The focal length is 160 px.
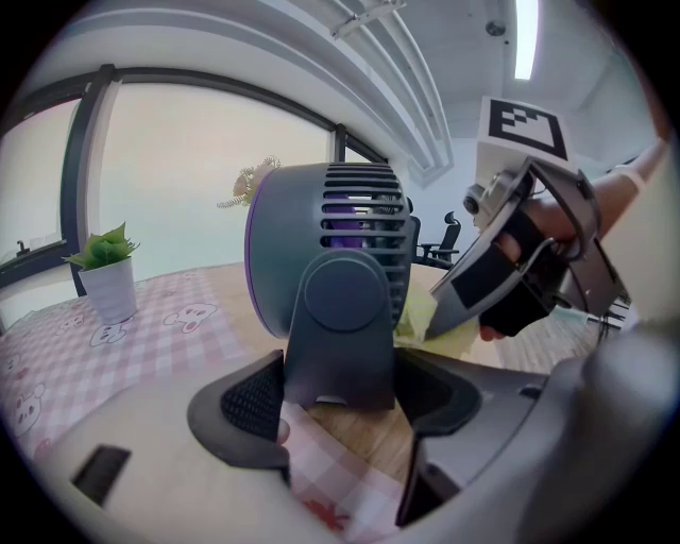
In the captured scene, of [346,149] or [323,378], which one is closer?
[323,378]

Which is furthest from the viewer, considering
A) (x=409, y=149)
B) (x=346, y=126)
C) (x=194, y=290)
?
(x=409, y=149)

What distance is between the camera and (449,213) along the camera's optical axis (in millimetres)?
2057

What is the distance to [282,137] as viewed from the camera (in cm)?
88.9

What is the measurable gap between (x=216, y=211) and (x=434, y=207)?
296.6 cm

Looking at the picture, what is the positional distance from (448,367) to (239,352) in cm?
19.0

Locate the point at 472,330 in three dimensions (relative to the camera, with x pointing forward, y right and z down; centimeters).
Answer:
(9.2, 9.5, 4.3)

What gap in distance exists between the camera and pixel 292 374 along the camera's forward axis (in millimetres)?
90

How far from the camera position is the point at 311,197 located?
0.092 metres

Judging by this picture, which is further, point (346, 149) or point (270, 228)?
point (346, 149)

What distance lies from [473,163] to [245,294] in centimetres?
340.8

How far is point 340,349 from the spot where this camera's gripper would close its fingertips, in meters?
0.028

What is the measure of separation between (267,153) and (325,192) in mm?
1147

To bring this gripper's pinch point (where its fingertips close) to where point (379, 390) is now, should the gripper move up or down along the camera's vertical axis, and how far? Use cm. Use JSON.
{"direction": "down", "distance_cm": 2.5}

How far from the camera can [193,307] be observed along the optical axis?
21.8 cm

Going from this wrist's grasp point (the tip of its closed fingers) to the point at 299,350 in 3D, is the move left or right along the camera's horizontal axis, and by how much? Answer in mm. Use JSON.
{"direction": "left", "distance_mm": 32}

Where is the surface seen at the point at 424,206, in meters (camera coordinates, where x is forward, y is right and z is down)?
(2.527, 1.493, -1.153)

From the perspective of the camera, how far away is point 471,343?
9.3 cm

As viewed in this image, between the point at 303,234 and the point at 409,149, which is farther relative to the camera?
the point at 409,149

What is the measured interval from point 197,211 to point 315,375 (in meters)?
1.001

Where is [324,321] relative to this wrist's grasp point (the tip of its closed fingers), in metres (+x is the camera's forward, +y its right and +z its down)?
(-0.029, -0.016, -0.027)

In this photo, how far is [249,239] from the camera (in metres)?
0.093

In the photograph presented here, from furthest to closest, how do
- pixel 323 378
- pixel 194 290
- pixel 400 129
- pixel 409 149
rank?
pixel 409 149
pixel 400 129
pixel 194 290
pixel 323 378

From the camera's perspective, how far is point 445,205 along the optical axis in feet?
7.546

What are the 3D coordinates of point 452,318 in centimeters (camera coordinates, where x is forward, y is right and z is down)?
(8.3, 6.8, 2.8)

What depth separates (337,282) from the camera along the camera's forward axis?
7.8 cm

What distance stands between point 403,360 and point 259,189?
0.147 m
